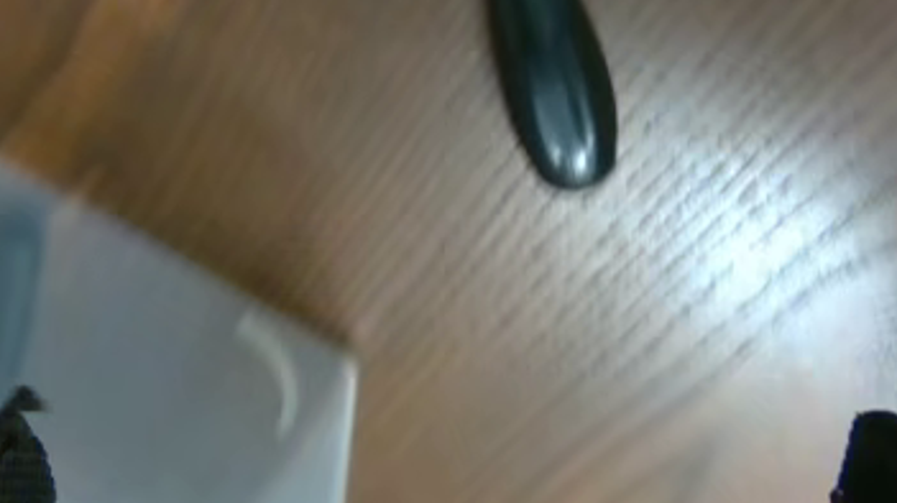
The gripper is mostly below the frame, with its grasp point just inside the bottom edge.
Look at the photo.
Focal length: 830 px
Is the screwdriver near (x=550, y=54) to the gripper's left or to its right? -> Right, I think.
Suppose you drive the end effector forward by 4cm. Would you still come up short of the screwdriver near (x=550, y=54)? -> yes
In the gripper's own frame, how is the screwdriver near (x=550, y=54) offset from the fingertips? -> You'd move 2.4cm to the right, 2.2cm up and 10.0cm forward.
